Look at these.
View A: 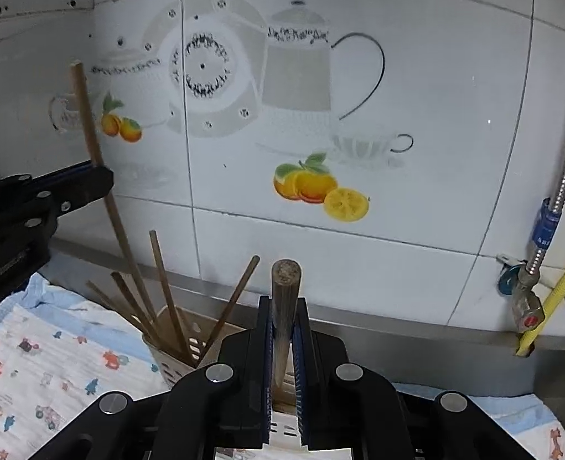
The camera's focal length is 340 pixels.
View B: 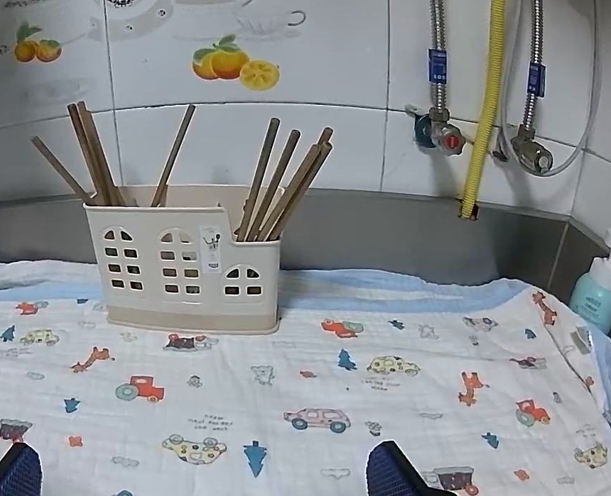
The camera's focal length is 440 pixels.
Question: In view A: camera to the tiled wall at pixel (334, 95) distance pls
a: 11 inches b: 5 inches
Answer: a: 11 inches

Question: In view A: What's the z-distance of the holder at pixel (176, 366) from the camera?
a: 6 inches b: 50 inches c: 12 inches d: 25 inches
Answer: c: 12 inches

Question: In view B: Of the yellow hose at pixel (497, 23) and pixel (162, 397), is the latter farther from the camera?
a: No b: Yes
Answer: a: No

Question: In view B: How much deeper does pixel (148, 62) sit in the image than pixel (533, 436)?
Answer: 5 inches.

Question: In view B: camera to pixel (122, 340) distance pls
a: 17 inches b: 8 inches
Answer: a: 17 inches

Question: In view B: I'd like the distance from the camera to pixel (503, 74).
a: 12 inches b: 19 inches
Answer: b: 19 inches

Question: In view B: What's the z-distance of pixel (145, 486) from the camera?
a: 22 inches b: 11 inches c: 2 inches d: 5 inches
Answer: b: 11 inches

